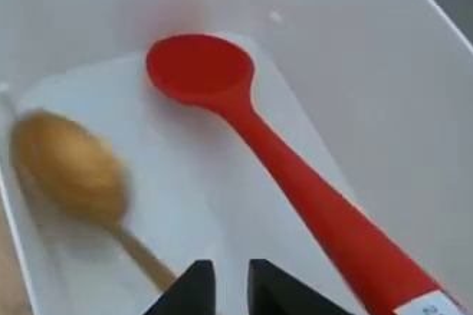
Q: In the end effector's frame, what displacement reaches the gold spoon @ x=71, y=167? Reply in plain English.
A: Move 2.0 inches to the left, 0.3 inches up and 2.5 inches forward.
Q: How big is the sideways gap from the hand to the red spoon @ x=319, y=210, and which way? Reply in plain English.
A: 1.0 inches to the right, roughly.
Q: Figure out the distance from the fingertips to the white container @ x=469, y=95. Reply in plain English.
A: Estimated at 3.5 inches.
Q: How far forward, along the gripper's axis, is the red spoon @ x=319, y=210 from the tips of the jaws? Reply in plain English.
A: That'd be 0.9 inches.
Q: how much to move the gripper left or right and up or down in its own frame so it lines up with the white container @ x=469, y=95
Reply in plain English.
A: To center the white container @ x=469, y=95 on the tool axis, the gripper moves 2.8 inches to the right and 1.4 inches up.
